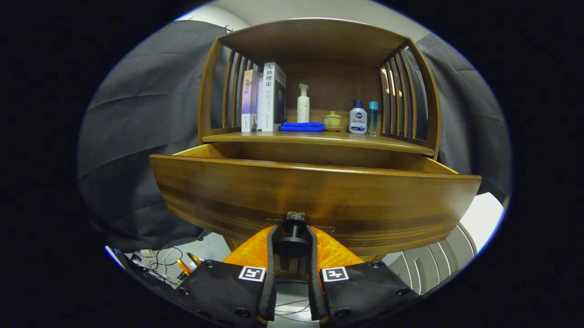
distance from camera to point column 187, row 110? I need it in millimetres. Tell me briefly.
Looks like 654 mm.
distance from camera to point column 323, row 119? I need it in millimetres. Tell me briefly.
Looks like 481 mm.
distance from camera to point column 218, row 80? I need it in millimetres. Tell me briefly.
Looks like 691 mm.
distance from camera to point column 247, row 157? I need it in millimetres. Tell me briefly.
Looks like 433 mm.
distance from camera to point column 401, row 198? I need it in millimetres. Tell me briefly.
Looks like 123 mm.
distance from camera to point column 309, row 83? I need it in millimetres. Tell me briefly.
Looks like 514 mm.
Looking at this photo, what's the depth of point column 248, row 92? I need it in millimetres. Answer in a sentence.
That's 375 mm.
